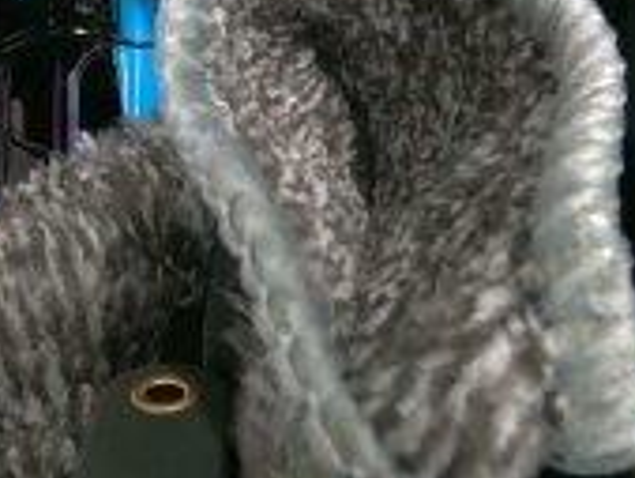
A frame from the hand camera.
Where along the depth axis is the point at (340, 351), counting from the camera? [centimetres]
7.1
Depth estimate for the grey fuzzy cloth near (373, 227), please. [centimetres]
8.5
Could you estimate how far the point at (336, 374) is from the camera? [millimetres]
69
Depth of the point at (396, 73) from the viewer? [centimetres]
8.8
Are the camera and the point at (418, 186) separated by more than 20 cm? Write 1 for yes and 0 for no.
0
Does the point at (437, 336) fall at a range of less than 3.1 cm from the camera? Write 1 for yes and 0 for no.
0
